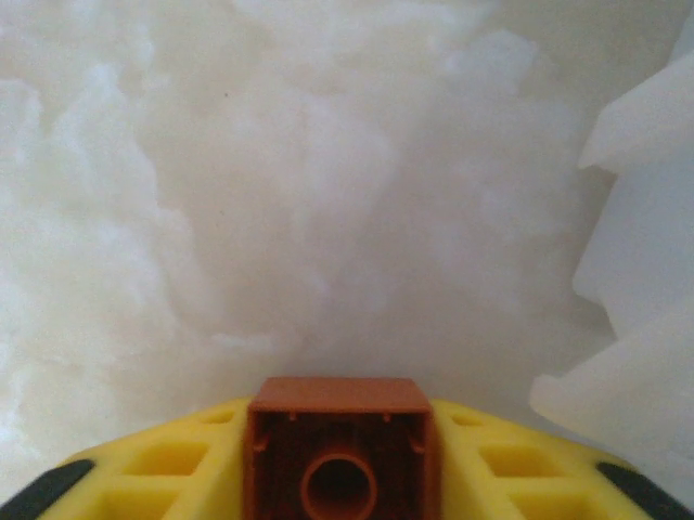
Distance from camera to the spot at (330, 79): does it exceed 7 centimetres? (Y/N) Y.
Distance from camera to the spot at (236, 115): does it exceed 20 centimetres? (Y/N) N.
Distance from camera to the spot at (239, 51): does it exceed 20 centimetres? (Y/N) N.
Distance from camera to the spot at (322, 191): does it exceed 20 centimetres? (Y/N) N.
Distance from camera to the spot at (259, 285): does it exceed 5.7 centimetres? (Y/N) Y.
